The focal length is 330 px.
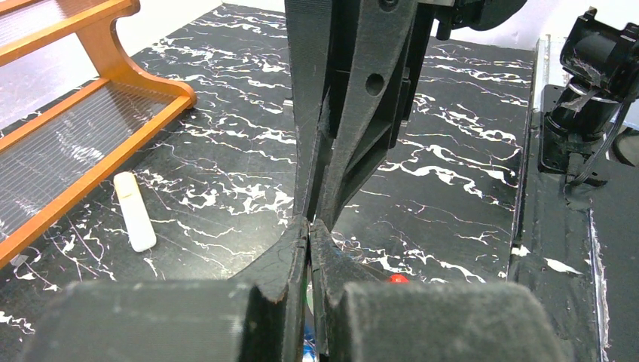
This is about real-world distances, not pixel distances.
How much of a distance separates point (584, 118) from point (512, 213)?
0.556 feet

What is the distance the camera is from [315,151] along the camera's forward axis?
0.151 metres

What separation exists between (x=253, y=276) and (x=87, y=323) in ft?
0.162

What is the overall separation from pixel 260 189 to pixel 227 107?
18.6cm

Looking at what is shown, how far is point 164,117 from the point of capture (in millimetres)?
453

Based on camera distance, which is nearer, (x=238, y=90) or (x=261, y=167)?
(x=261, y=167)

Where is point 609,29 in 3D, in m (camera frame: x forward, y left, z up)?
(0.332, -0.304, 0.159)

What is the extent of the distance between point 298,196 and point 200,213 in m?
0.244

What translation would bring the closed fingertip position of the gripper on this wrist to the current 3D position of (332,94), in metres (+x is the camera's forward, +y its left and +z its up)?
(0.004, -0.011, 0.060)

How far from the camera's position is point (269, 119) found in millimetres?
478

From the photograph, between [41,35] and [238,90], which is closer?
[41,35]

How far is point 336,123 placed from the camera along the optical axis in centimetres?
15.4

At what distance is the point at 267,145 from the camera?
1.446 ft

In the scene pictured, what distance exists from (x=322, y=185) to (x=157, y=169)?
334mm

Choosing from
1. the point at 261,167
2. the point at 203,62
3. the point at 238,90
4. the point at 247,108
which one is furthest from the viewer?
the point at 203,62

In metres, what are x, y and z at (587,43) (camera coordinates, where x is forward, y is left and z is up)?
(0.348, -0.296, 0.152)

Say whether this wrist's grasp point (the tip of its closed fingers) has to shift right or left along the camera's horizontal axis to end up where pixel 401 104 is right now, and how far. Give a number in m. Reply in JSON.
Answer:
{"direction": "right", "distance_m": 0.050}

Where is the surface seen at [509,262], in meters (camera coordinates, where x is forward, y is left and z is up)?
(0.315, -0.192, -0.077)

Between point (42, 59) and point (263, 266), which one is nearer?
point (263, 266)

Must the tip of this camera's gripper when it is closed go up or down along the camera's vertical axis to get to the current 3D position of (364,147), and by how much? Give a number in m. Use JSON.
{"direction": "up", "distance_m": 0.037}

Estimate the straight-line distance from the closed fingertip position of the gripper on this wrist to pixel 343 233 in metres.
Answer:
0.197

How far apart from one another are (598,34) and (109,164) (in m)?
0.567

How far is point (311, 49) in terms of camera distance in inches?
5.61

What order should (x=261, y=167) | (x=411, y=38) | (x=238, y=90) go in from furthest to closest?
(x=238, y=90) > (x=261, y=167) > (x=411, y=38)

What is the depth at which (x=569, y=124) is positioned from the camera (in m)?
0.410

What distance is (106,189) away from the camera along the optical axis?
0.396 m

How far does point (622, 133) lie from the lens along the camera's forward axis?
44.0cm
